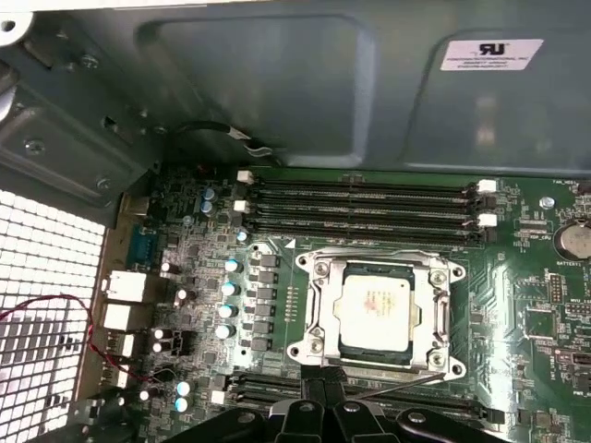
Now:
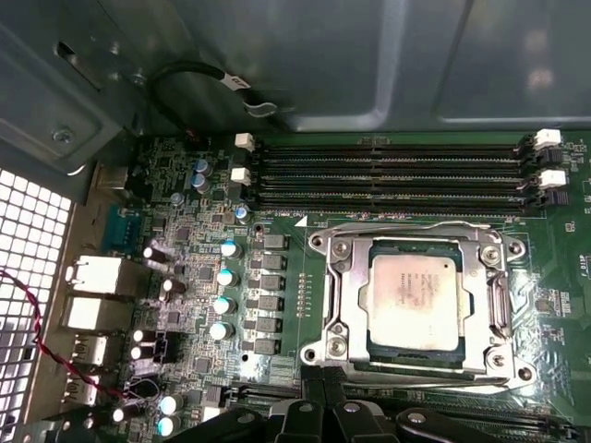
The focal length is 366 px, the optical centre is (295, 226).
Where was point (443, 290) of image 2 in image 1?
[399, 304]
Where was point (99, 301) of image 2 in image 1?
[129, 308]
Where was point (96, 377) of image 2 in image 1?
[126, 366]
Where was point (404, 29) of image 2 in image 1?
[370, 112]
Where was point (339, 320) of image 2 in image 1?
[318, 325]
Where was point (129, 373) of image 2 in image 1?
[151, 362]
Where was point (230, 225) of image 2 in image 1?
[232, 245]
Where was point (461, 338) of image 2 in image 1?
[410, 342]
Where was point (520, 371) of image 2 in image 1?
[453, 367]
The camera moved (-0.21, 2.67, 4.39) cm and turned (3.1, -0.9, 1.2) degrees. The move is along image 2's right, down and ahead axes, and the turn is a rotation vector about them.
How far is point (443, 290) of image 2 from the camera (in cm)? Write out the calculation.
Match in image 1: (399, 304)
Lens distortion: small
Without the rotation = (399, 304) rotated by (-3.1, 0.9, -1.2) degrees = (408, 323)
Shift in x = 408 − 443 = -35 px
Pixels from centre = 408 − 295 = 113 px
Depth = (focal length × move right − pixels from centre × move ahead) ÷ shift = (366 × (-0.21) − 113 × 4.39) ÷ (-35) = (-76.86 − 496.07) ÷ (-35) = -572.93 ÷ (-35) = 16.4 cm
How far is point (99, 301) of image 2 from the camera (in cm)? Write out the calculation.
Match in image 1: (129, 308)
Lens distortion: small
Without the rotation = (129, 308) rotated by (-3.1, 0.9, -1.2) degrees = (136, 332)
Shift in x = 136 − 99 = 37 px
Pixels from centre = 136 − 295 = -159 px
Depth = (focal length × move right − pixels from centre × move ahead) ÷ shift = (366 × (-0.21) − (-159) × 4.39) ÷ 37 = (-76.86 − (-698.01)) ÷ 37 = 621.15 ÷ 37 = 16.8 cm
